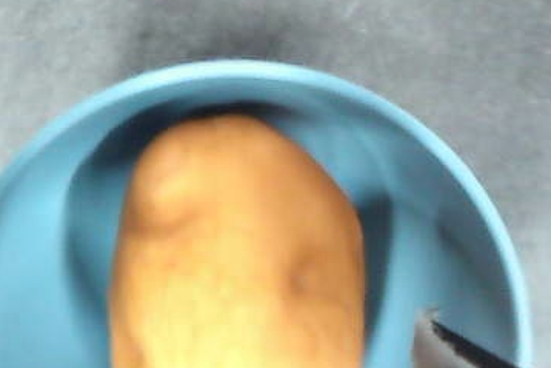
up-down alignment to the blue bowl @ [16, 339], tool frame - 17 millimeters down
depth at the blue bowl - 163 millimeters
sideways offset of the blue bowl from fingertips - 44 millimeters left
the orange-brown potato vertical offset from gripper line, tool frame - 3 millimeters up
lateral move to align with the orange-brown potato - 6 millimeters right
